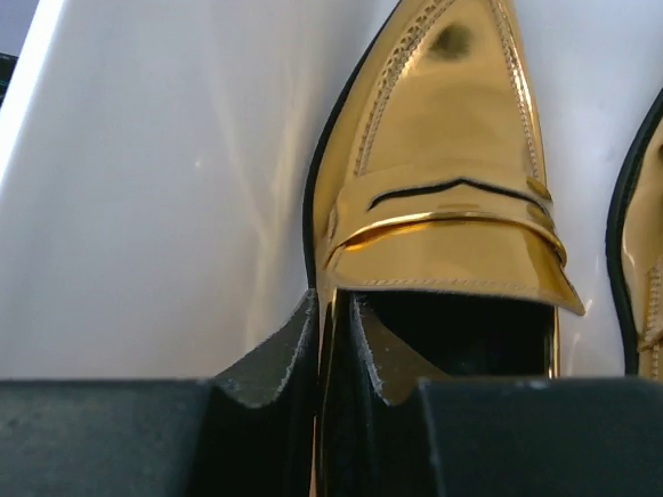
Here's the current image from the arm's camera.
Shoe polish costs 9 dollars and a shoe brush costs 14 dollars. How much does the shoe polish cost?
9 dollars
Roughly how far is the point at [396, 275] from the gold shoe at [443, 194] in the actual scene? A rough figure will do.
3 cm
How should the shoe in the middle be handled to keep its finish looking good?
Hold it gently by the side so the surface doesn't get scratched or creased.
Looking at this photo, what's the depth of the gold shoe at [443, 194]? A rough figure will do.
13 cm
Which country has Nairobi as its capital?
Nairobi is the capital of Kenya.
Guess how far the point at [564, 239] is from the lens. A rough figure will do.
21 cm
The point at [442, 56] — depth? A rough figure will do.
15 cm
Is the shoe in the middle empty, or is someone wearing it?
The shoe is empty.
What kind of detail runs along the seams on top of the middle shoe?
Lines of stitching
